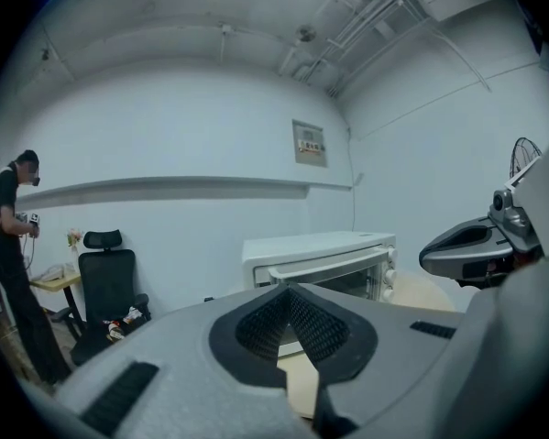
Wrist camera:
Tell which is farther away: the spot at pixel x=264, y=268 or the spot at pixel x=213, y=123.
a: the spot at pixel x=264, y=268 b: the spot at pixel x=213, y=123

b

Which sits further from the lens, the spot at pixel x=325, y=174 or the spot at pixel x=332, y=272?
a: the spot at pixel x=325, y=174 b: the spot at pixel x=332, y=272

a

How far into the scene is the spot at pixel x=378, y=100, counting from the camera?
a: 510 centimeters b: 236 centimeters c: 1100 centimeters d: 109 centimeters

d

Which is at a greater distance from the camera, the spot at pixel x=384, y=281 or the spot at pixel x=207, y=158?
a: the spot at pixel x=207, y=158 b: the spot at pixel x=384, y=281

a

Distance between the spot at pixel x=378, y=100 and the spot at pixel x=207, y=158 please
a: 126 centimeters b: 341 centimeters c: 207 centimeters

c

